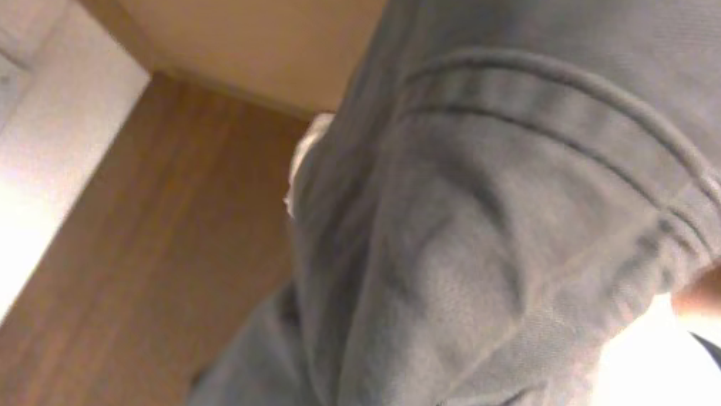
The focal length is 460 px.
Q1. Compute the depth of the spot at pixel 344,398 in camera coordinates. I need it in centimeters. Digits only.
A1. 7.3

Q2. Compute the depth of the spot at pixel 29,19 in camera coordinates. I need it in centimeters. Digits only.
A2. 47.6

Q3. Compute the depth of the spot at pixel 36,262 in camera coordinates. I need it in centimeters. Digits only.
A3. 57.0

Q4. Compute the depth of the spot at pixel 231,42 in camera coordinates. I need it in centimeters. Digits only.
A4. 49.9

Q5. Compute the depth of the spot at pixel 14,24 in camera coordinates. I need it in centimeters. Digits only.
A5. 46.5

